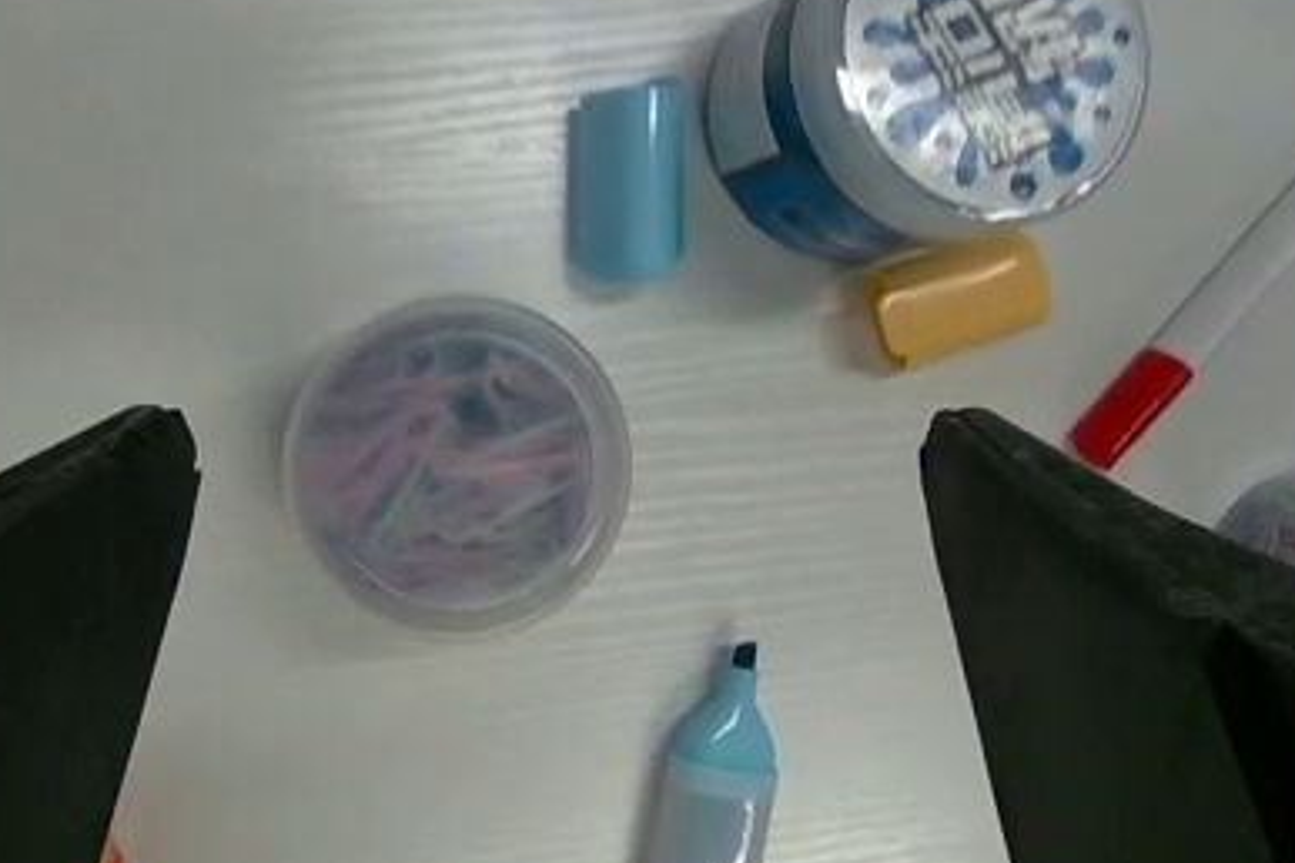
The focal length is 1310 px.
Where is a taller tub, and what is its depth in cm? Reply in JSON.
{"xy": [948, 71], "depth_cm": 22.9}
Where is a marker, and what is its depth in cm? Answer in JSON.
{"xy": [697, 857], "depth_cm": 26.7}
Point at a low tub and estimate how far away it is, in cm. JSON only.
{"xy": [456, 463], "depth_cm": 21.9}
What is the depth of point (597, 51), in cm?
28.6
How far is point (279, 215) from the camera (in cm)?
26.7
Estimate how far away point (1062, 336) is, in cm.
30.8
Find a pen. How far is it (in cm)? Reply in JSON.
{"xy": [1239, 289], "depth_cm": 31.6}
